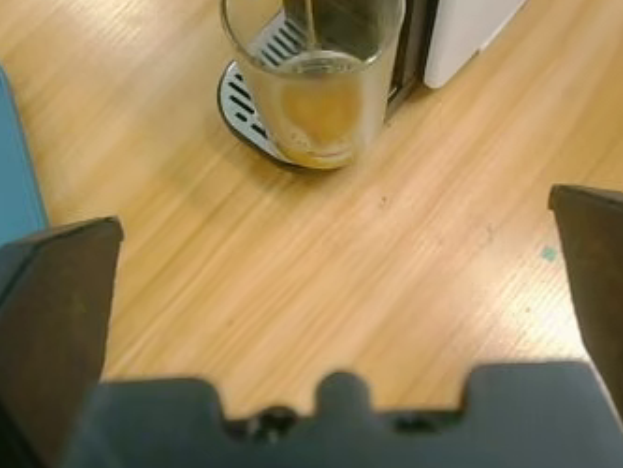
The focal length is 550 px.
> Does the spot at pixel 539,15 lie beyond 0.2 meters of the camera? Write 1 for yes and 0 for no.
1
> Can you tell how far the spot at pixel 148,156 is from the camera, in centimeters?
32.7 centimeters from the camera.
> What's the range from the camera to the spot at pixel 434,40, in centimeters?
The spot at pixel 434,40 sits about 27.9 centimeters away.
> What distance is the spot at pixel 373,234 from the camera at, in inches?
Somewhere near 11.9 inches.
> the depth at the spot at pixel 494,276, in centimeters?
Somewhere near 29.1 centimeters.
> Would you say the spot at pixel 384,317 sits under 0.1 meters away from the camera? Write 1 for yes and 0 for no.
0
